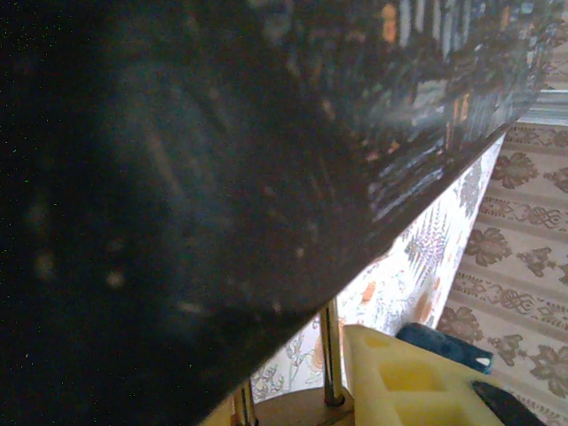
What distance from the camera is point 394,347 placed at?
74mm

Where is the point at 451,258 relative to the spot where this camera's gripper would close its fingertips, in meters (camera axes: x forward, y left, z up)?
(0.386, -0.227, -0.029)

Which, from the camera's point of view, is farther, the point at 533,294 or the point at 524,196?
the point at 524,196

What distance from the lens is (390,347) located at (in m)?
0.074

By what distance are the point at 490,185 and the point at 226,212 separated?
26.27 inches

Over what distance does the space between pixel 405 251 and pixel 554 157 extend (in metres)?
0.430

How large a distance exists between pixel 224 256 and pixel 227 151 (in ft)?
0.045

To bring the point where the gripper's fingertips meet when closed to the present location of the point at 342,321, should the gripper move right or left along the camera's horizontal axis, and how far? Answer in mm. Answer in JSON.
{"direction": "right", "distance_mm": 38}

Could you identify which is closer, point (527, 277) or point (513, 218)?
point (527, 277)

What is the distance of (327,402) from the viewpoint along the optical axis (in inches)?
3.17

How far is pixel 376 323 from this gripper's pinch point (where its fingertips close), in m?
0.238

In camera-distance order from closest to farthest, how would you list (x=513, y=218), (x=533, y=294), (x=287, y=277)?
(x=287, y=277) < (x=533, y=294) < (x=513, y=218)

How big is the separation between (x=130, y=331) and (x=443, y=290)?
52.0 centimetres

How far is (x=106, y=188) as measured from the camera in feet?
0.114

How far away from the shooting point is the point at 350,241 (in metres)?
0.062

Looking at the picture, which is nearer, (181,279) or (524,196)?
(181,279)

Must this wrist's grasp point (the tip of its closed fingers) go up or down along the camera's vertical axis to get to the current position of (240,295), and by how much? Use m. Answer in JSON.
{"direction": "up", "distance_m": 0.023}

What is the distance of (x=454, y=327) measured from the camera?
1.825 feet

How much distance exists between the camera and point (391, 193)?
67mm

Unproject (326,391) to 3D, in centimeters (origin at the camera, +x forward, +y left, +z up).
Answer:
(8.1, -0.9, -4.2)

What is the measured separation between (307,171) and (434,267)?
0.413 meters

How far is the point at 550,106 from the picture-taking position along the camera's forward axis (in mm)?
569

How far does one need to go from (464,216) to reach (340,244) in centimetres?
47.9

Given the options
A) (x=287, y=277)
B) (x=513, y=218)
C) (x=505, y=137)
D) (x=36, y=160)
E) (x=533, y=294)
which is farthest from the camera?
(x=505, y=137)

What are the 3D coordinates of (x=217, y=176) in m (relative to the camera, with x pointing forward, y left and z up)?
(0.042, 0.008, 0.005)

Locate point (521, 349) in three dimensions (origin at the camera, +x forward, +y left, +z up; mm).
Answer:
(502, -344, -199)

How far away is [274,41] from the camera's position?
41 millimetres
